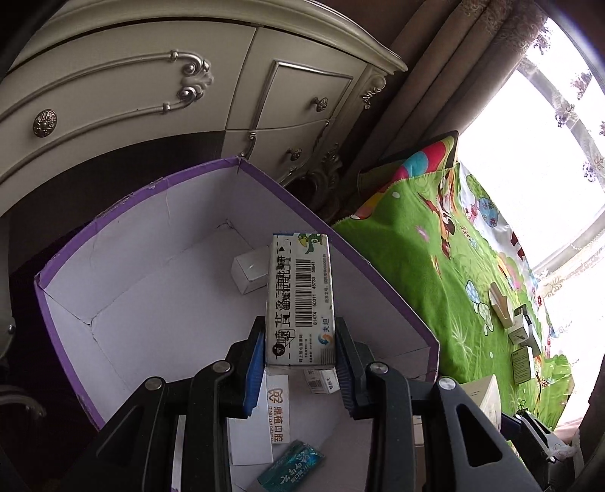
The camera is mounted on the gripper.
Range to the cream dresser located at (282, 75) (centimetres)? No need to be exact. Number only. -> 22
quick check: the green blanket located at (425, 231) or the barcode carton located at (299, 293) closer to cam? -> barcode carton
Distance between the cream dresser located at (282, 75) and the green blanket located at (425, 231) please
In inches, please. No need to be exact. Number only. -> 10
